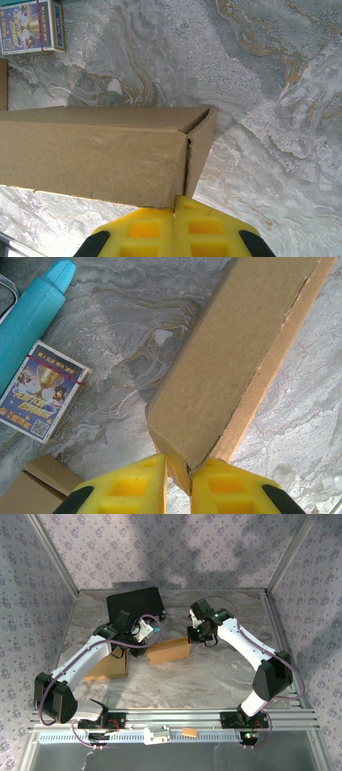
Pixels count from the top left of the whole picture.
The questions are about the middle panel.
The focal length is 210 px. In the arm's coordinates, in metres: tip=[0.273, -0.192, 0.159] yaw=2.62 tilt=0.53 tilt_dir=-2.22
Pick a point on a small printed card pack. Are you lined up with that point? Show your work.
Small printed card pack: pixel (43, 391)
Where the gripper would land: (166, 426)
Offset right in the image: about -0.126 m
Offset up in the image: about 0.038 m
Image right, in the arm's axes = (cos(yaw), sin(yaw)) = (cos(2.62), sin(2.62)) = (-0.867, 0.498)
Image up, in the arm's axes = (-sin(yaw), cos(yaw)) = (-0.498, -0.867)
Move = offset right * image right + offset up * image up = -0.126 * (-0.867, 0.498) + 0.038 * (-0.498, -0.867) = (0.090, -0.096) m
Target = tip + move = (0.273, -0.192) + (0.090, -0.096) = (0.363, -0.288) m
Length of the move = sqrt(0.090^2 + (-0.096)^2) = 0.132 m
Lined up (within 0.02 m)? 0.132 >= 0.02, so no
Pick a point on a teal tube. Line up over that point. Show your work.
Teal tube: pixel (32, 308)
Where the gripper would land: (166, 426)
Offset right in the image: about -0.132 m
Offset up in the image: about 0.118 m
Image right, in the arm's axes = (cos(yaw), sin(yaw)) = (cos(2.62), sin(2.62)) = (-0.867, 0.498)
Image up, in the arm's axes = (-sin(yaw), cos(yaw)) = (-0.498, -0.867)
Move = offset right * image right + offset up * image up = -0.132 * (-0.867, 0.498) + 0.118 * (-0.498, -0.867) = (0.056, -0.168) m
Target = tip + move = (0.273, -0.192) + (0.056, -0.168) = (0.329, -0.360) m
Length of the move = sqrt(0.056^2 + (-0.168)^2) = 0.177 m
Lined up already (within 0.02 m)? 0.177 >= 0.02, so no
